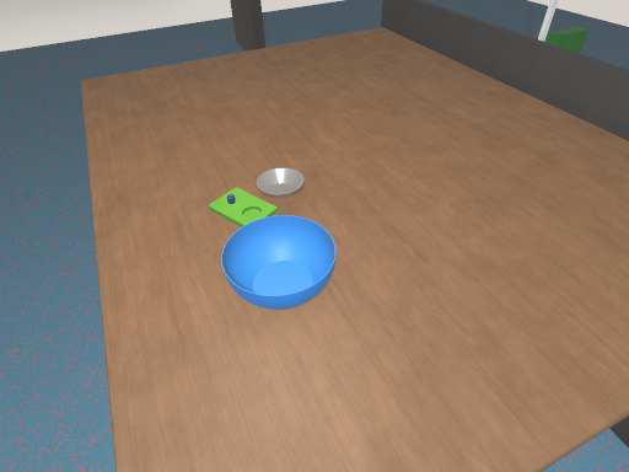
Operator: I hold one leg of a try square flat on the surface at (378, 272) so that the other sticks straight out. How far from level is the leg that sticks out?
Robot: 90 degrees
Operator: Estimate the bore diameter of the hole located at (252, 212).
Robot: 3.6 centimetres
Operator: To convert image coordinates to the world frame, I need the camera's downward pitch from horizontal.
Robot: 42 degrees
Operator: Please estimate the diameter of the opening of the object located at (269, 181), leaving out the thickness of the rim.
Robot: 8.6 centimetres
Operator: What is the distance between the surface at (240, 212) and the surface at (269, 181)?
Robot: 10.4 centimetres
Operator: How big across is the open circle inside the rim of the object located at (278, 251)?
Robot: 16.0 centimetres
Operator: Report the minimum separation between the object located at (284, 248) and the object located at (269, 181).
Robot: 11.7 centimetres
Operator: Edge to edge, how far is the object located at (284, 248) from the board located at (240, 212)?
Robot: 6.6 centimetres
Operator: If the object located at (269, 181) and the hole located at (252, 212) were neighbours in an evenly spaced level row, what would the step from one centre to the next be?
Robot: 9.0 centimetres
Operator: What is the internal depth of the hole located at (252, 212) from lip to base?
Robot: 0.7 centimetres
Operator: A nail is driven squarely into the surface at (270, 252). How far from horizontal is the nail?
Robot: 45 degrees
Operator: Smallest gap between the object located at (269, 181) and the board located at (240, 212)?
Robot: 1.4 centimetres
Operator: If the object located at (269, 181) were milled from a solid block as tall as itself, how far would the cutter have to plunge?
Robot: 2.2 centimetres
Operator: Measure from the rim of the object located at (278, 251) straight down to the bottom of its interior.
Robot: 6.6 centimetres
